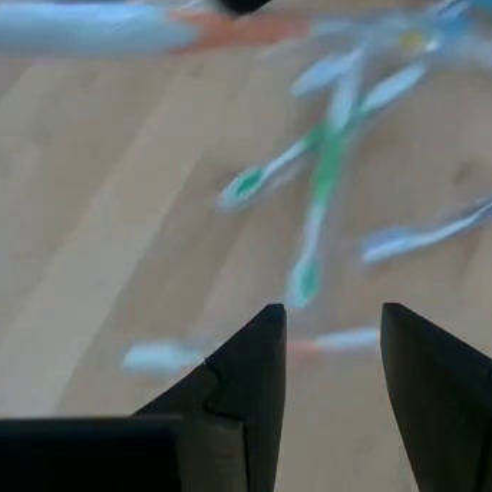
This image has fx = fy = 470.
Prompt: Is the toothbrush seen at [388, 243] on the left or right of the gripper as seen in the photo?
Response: right

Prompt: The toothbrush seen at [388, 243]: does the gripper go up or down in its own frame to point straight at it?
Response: down

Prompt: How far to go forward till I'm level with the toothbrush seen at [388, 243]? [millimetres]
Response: 173 mm

